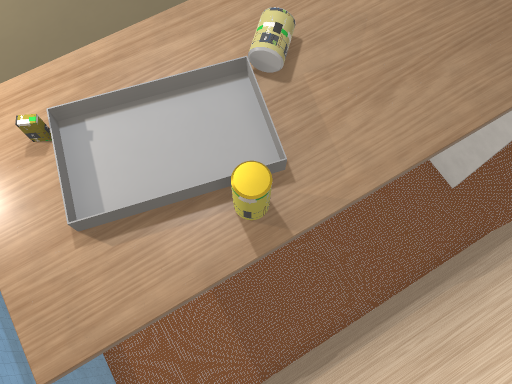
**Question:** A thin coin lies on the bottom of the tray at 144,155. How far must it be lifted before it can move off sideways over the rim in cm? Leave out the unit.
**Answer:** 5

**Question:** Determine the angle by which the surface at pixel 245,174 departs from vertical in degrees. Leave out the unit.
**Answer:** 90

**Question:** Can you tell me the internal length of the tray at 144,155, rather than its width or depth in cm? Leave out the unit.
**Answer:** 39

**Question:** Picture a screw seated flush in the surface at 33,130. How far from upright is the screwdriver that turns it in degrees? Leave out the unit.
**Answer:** 90

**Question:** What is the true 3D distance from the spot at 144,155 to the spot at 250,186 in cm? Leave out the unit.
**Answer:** 26

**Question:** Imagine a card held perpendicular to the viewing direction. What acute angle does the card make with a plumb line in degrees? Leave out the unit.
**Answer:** 69

